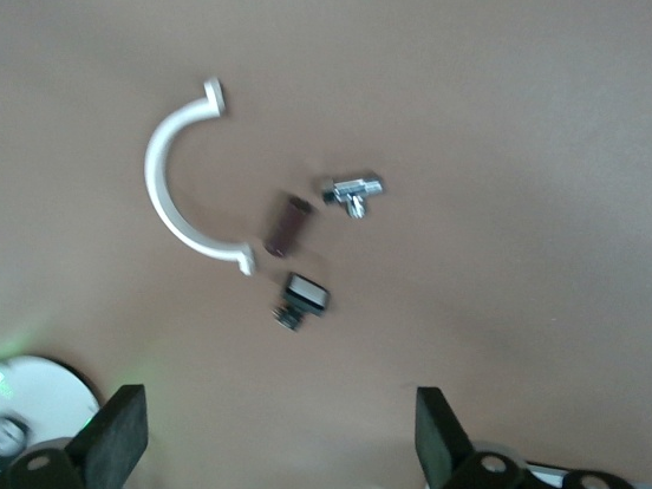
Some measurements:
depth of the spot at pixel (190, 382) (m)	0.598
depth of the brown table at pixel (519, 92) (m)	0.416
depth of the white curved clamp at pixel (155, 171) (m)	0.460
depth of the dark brown block at pixel (285, 222) (m)	0.464
depth of the silver fitting at pixel (353, 193) (m)	0.450
depth of the spot at pixel (547, 268) (m)	0.485
the spot at pixel (422, 286) depth (from camera) (m)	0.508
